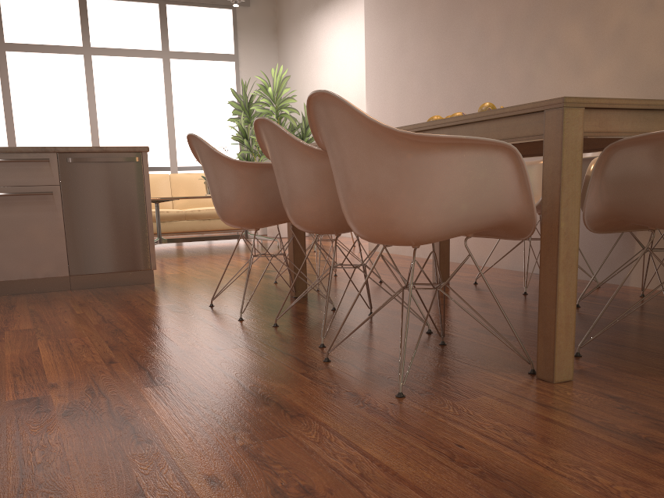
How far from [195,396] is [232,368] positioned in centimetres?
32

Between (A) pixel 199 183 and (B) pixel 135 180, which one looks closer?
(B) pixel 135 180

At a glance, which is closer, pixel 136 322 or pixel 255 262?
pixel 136 322

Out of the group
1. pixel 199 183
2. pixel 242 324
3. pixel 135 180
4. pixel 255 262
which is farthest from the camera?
pixel 199 183

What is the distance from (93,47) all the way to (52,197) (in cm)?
555

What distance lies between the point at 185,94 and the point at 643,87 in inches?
280

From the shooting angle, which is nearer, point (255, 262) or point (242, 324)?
point (242, 324)

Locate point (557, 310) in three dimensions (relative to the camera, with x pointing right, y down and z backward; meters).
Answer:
(0.65, 0.18, -2.00)

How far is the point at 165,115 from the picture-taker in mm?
9656

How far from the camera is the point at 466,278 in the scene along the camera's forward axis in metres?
4.43

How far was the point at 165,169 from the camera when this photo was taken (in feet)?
31.8

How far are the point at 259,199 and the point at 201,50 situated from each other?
722 cm

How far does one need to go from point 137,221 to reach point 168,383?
2615mm

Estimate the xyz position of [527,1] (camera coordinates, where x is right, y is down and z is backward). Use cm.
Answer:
(123, -154, -457)

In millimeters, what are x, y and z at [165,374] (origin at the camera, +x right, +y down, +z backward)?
(-553, 414, -2242)

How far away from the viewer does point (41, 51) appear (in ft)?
29.3

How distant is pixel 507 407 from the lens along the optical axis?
5.92 feet

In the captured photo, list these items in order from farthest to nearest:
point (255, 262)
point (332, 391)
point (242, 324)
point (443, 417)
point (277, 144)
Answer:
1. point (255, 262)
2. point (242, 324)
3. point (277, 144)
4. point (332, 391)
5. point (443, 417)

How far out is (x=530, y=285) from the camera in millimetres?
4041

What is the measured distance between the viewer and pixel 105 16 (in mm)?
9263

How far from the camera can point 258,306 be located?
3563 millimetres

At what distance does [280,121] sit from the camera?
30.4 feet

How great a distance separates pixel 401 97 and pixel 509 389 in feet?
14.2
